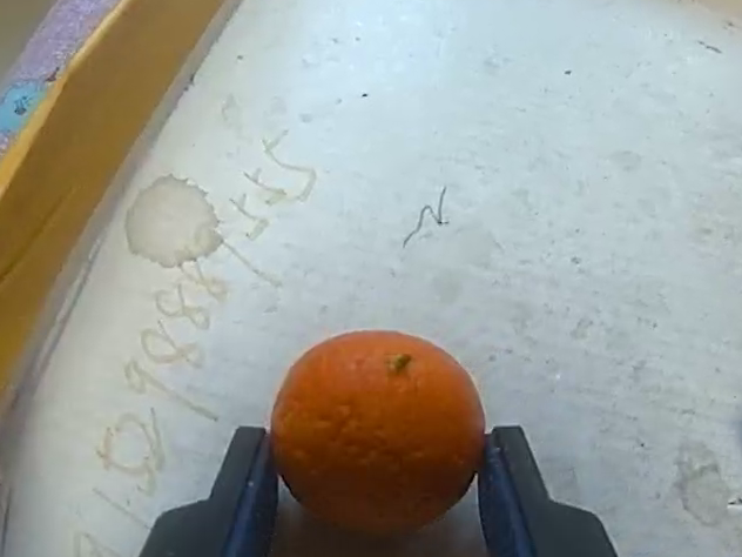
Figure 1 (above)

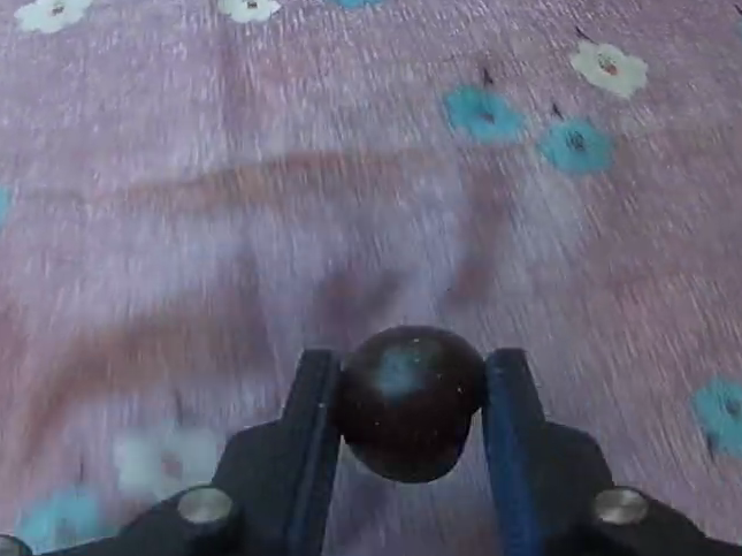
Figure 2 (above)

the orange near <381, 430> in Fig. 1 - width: 3.4 centimetres
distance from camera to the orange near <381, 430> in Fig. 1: 10.4 centimetres
